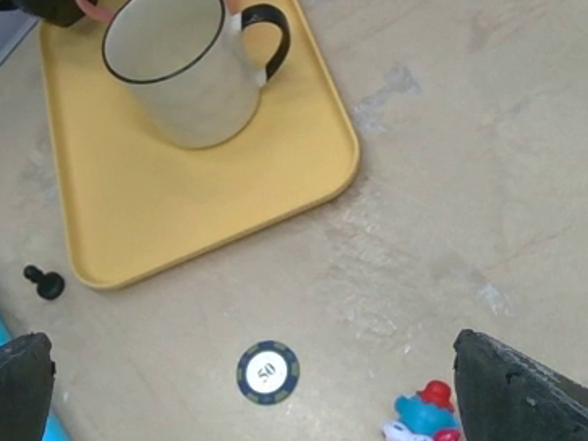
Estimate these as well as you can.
Tell me if point [114, 59] is nearer to the camera than 600 millimeters.

Yes.

How far is point [114, 59] away from point [507, 315]?

Approximately 302 millimeters.

Please report the distance between the lens and point [159, 99].

About 464 millimeters.

distance camera point [507, 315]

404 millimeters.

So how far is point [409, 148] from point [546, 164]?

That's roughly 86 millimeters.

Can you measure point [470, 94] to point [159, 99]?

I'd say 206 millimeters.

